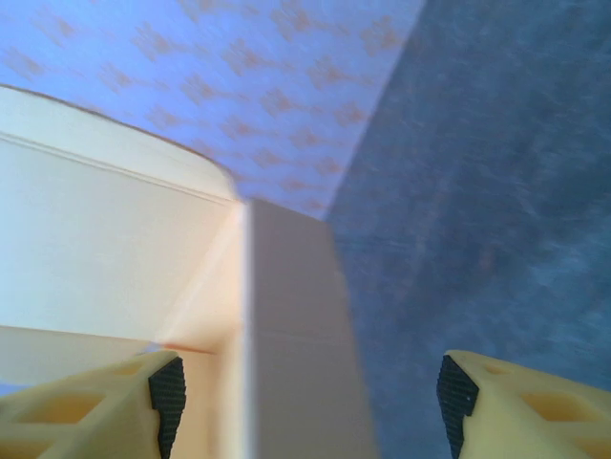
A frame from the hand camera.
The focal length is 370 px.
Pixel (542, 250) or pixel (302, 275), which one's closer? Weighing pixel (302, 275) against pixel (542, 250) for camera distance, the nearer is pixel (302, 275).
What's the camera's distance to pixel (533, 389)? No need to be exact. Along the camera's viewing axis, pixel (533, 389) is 7 cm out.
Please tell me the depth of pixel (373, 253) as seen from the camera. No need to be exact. The estimated depth of pixel (373, 253) from the camera is 57 cm.
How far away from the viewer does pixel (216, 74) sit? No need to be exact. The estimated depth of pixel (216, 74) from the camera is 56 cm.
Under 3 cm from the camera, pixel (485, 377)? No
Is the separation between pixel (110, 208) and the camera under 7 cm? No
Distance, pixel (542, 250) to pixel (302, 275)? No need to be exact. Going straight from pixel (542, 250) to pixel (302, 275) covers 21 cm.
